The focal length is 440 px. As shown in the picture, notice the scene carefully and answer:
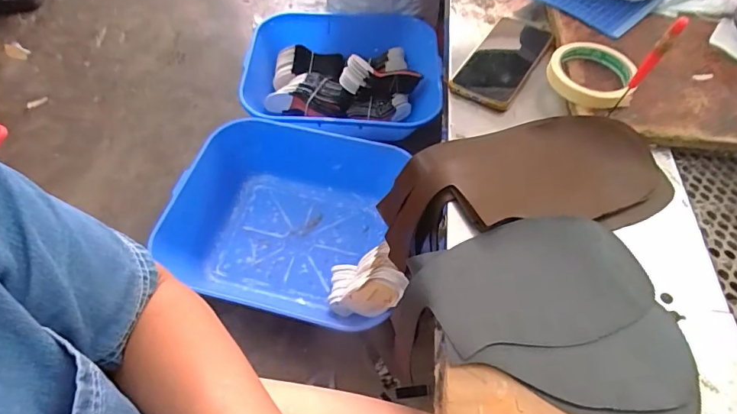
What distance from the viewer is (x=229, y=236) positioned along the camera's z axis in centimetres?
120.8

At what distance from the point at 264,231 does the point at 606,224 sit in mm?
949

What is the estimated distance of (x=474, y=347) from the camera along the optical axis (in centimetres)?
35.0

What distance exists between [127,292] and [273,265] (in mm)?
919

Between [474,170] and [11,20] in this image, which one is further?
[11,20]

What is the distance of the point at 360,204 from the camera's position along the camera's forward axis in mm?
1290

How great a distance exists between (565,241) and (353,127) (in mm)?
921

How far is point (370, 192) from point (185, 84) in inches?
30.03

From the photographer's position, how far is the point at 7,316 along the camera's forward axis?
0.561 feet

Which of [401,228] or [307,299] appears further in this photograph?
[307,299]

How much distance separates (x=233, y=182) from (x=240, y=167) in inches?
1.92

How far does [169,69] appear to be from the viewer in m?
1.515

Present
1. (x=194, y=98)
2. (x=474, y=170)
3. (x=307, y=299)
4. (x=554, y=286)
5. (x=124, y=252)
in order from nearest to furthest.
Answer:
1. (x=124, y=252)
2. (x=554, y=286)
3. (x=474, y=170)
4. (x=307, y=299)
5. (x=194, y=98)

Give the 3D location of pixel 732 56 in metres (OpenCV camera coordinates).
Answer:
(0.450, -0.188, 0.557)

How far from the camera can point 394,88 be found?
4.647 feet

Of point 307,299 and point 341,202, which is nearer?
point 307,299

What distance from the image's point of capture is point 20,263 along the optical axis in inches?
7.55

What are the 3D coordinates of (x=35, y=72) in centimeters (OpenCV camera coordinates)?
(-119.8, -48.5, 150.8)

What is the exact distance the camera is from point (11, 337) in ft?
0.573

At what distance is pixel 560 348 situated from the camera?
35.4cm

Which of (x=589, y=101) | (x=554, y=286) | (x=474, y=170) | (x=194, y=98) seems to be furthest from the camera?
(x=194, y=98)

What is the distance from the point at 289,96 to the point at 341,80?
0.182m

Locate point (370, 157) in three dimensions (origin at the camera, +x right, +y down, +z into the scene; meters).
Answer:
(0.002, -0.139, 1.219)
